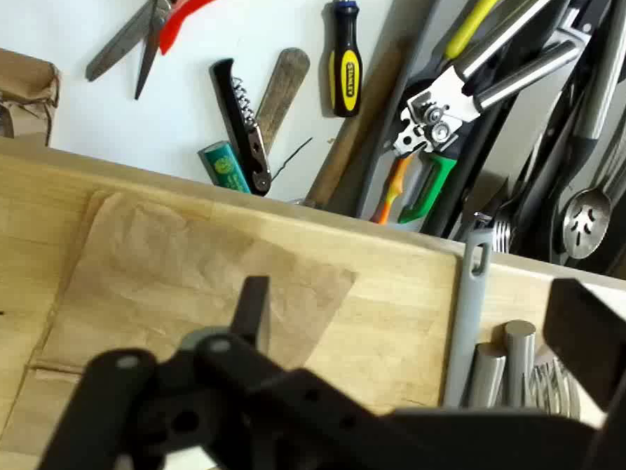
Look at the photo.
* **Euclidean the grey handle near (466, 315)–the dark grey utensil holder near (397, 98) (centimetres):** 19.2
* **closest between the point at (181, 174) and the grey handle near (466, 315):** grey handle near (466, 315)
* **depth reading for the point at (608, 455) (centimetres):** 7.5
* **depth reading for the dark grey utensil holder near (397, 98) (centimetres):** 44.0
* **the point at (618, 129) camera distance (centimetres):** 56.0
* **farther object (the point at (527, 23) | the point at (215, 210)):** point at (527, 23)
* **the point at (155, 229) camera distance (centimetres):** 28.7
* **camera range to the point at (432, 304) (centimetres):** 36.7
